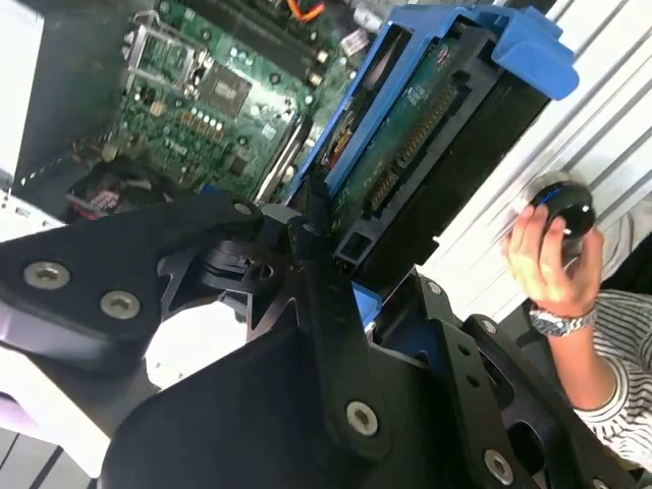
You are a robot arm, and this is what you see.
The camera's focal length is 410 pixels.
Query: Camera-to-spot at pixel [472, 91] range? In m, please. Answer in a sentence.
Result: The estimated depth of the spot at pixel [472, 91] from the camera is 0.098 meters.
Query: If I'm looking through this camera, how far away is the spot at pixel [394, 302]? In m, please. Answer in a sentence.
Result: The image puts the spot at pixel [394, 302] at a depth of 0.125 meters.
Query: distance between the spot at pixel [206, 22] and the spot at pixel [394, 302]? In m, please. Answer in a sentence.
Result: The 3D distance between the spot at pixel [206, 22] and the spot at pixel [394, 302] comes to 0.363 meters.
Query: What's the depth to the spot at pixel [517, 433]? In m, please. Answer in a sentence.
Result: The distance from the camera to the spot at pixel [517, 433] comes out to 0.095 meters.
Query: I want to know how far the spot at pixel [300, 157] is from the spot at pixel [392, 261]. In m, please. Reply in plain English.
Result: Straight-line distance, the spot at pixel [300, 157] to the spot at pixel [392, 261]: 0.331 meters.
